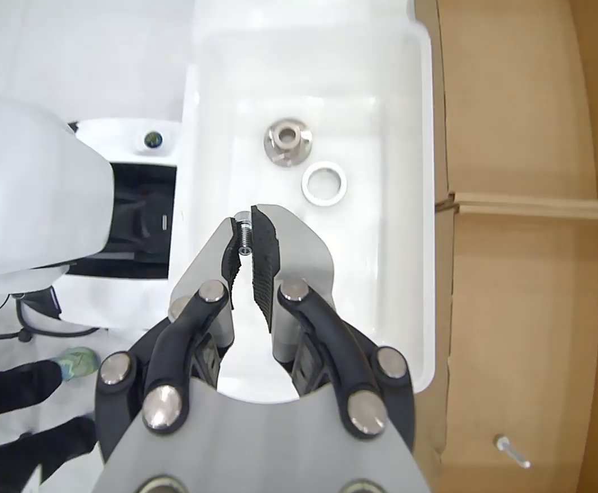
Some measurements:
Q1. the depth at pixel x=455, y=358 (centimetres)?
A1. It's about 30.8 centimeters away.

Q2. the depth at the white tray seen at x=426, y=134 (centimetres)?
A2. It's about 22.6 centimeters away.

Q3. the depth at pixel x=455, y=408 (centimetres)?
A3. It's about 30.7 centimeters away.

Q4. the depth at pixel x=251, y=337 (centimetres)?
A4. It's about 31.4 centimeters away.

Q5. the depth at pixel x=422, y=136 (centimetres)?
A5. It's about 22.8 centimeters away.

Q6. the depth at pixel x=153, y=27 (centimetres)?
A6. It's about 95.3 centimeters away.

